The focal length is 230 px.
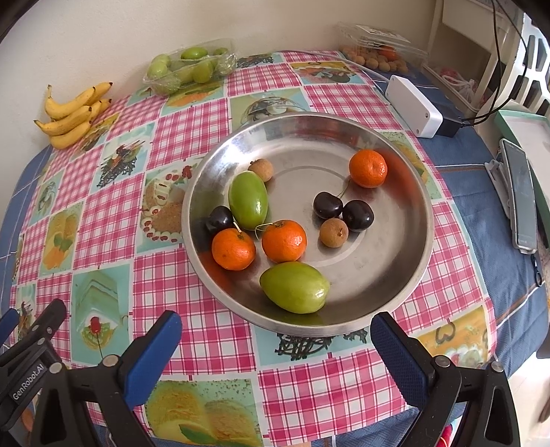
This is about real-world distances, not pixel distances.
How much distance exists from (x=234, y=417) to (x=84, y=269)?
252 millimetres

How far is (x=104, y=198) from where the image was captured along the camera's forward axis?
0.264m

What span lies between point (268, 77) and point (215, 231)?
0.312 m

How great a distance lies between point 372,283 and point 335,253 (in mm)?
43

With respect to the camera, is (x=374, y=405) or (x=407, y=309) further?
(x=407, y=309)

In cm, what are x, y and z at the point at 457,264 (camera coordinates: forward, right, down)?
(18.3, 19.6, 3.9)

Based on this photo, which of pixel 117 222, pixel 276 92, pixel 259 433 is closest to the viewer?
pixel 259 433

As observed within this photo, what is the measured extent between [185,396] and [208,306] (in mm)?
91

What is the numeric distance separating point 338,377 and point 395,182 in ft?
0.656

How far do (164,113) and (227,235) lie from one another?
0.296m

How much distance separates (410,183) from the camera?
7.92 inches

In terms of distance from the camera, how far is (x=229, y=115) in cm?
30.8

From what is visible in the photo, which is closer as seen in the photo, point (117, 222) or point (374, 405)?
point (374, 405)

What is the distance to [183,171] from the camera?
0.265 m

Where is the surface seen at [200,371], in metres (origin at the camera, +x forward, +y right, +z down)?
(0.160, -0.066, 0.127)

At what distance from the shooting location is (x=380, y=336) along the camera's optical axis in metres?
0.087

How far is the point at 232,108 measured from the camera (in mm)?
315

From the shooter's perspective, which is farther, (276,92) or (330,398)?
(276,92)

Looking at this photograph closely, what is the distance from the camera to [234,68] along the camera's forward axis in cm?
36.7

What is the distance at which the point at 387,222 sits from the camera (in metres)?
0.210

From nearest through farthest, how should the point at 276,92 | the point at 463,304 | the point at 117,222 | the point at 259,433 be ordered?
1. the point at 259,433
2. the point at 463,304
3. the point at 117,222
4. the point at 276,92

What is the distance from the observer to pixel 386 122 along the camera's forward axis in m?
0.285

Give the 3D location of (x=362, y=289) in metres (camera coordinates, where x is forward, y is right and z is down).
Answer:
(0.183, 0.077, 0.057)
